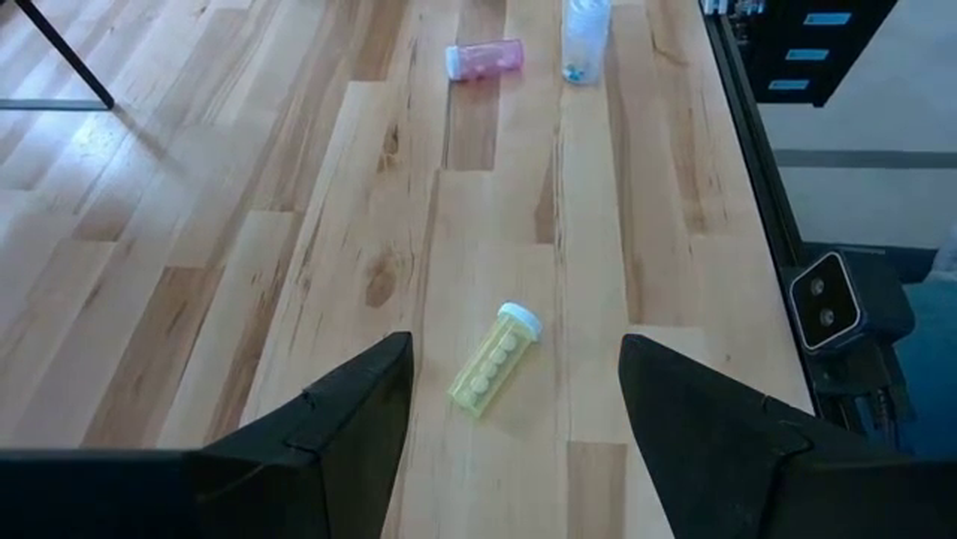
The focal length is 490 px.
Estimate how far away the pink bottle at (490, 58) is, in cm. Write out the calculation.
True span ≈ 6.4 cm
Endpoints: (447, 64), (522, 55)
Apparent span = √((522 − 447)² + (64 − 55)²) = 76 px
Depth = focal length × true span / apparent span = 490 × 6.4 / 76 = 41.3 cm
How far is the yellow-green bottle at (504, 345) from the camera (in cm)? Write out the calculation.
True span ≈ 6.6 cm
Endpoints: (462, 409), (528, 309)
Apparent span = √((528 − 462)² + (409 − 309)²) = 120 px
Depth = focal length × true span / apparent span = 490 × 6.6 / 120 = 26.9 cm
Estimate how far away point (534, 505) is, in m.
0.242
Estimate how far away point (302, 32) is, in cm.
46.1
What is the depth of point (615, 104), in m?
0.388
